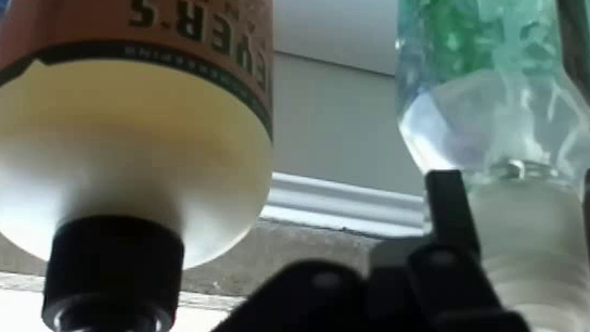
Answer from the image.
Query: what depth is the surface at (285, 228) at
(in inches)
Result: 12.5 inches
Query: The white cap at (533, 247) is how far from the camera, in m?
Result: 0.159 metres
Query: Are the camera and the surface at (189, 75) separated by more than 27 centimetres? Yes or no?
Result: No
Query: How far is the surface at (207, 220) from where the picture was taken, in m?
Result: 0.183 metres
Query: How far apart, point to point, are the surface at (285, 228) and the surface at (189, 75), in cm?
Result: 15.2 centimetres
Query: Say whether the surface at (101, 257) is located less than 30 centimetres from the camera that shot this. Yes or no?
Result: Yes
